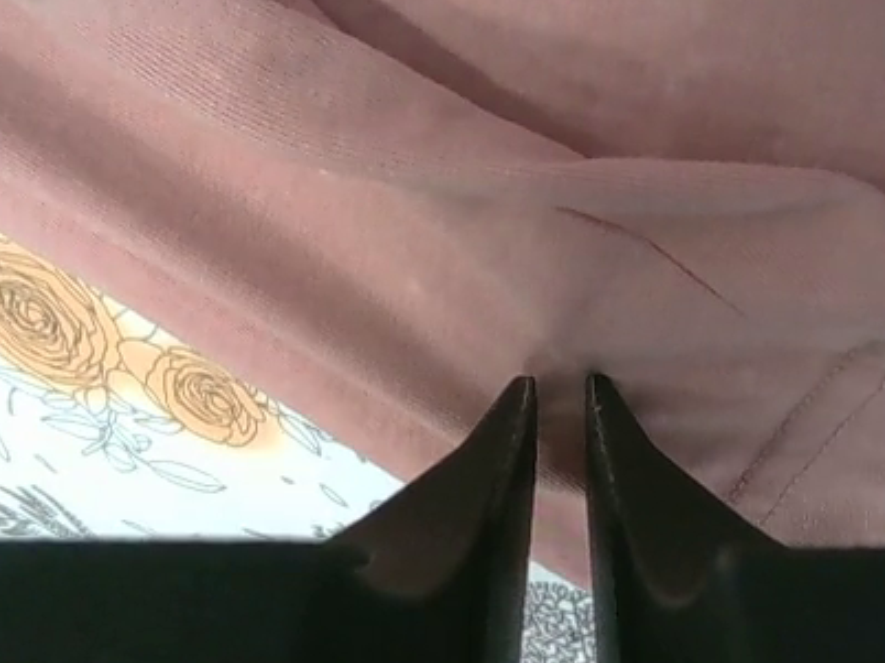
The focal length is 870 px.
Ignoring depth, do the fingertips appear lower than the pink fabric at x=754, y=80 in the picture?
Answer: Yes.
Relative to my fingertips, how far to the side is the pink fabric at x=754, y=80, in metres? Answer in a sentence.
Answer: Relative to the jaws, the side-to-side position of the pink fabric at x=754, y=80 is 0.027 m to the right.
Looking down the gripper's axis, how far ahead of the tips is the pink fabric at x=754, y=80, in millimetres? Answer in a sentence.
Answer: Depth-wise, along the approach, the pink fabric at x=754, y=80 lies in front of the fingers by 16 mm.
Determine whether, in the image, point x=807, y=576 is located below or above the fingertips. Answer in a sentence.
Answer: In the image, point x=807, y=576 is below the fingertips.
